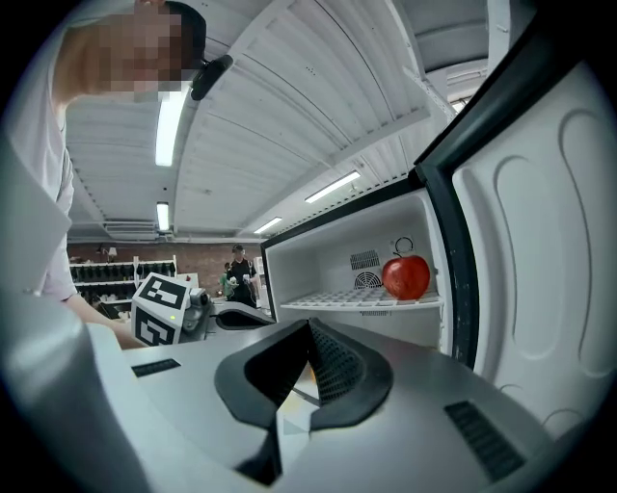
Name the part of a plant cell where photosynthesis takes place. The chloroplast
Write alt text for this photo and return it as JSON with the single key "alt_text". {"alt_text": "Fisheye view from a gripper in front of an open white compartment with a red apple on its shelf, with a person at the left whose face is blurred."}
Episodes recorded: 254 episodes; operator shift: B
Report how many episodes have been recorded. 254 episodes
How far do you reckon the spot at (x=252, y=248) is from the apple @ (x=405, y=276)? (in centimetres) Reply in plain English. Close to 478 cm.
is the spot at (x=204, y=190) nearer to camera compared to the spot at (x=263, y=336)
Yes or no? no
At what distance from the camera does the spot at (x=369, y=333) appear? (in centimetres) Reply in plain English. The camera is 8 cm from the spot at (x=369, y=333).
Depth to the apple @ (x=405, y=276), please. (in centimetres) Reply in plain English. I'd say 19 cm.
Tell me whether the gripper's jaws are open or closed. Closed, or nearly so
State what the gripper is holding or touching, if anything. Nothing clearly visible
